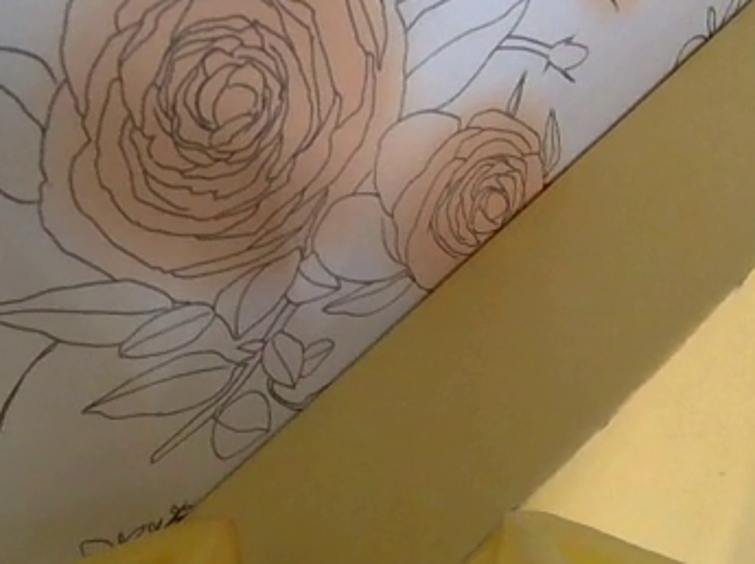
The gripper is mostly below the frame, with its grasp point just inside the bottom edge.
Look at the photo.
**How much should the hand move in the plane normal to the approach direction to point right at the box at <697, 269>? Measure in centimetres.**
3.9 to the right, then 2.5 up

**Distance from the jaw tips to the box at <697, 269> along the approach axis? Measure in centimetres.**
2.1

